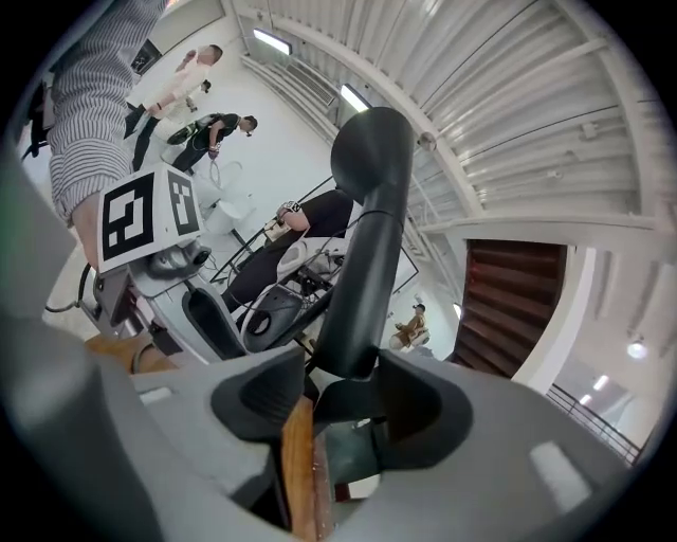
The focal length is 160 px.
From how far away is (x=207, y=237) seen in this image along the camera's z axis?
1871mm

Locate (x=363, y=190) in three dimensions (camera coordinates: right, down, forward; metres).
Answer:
(0.025, -0.085, 0.160)

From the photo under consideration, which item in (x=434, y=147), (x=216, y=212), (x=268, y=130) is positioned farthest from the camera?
(x=268, y=130)

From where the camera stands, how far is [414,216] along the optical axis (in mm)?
2760

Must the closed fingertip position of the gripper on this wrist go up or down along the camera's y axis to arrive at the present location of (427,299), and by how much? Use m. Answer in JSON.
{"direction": "down", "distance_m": 0.681}

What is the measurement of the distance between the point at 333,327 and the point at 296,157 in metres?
3.324

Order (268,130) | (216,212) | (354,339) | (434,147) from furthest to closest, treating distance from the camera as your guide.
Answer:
(268,130)
(216,212)
(434,147)
(354,339)

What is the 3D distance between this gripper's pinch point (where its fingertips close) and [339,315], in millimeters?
22

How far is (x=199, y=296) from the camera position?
0.423 ft

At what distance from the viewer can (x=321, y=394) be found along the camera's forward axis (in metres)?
1.084

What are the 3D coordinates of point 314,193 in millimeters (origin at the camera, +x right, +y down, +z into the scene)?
(-227, -685, 1349)

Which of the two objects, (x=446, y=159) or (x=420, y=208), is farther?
(x=420, y=208)

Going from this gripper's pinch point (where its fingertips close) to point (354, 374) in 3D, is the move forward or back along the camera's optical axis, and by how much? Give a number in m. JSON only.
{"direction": "back", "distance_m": 0.020}

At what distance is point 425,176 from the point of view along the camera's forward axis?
75.69 inches

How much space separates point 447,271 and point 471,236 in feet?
3.770

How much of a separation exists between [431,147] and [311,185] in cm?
208.3

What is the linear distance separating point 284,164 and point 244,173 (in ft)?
2.447

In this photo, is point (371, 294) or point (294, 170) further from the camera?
point (294, 170)

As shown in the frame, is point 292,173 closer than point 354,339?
No

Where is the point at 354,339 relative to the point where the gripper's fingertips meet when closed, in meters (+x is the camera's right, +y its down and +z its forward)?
(0.016, -0.010, -0.013)

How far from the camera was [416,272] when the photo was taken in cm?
148.6

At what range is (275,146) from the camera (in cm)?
243.8

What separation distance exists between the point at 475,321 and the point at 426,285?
1.709 meters

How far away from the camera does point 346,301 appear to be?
4.52 inches

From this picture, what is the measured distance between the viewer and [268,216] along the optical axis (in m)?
2.679

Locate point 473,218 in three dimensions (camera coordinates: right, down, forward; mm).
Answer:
(1539, -588, 1490)

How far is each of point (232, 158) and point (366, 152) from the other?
11.566ft
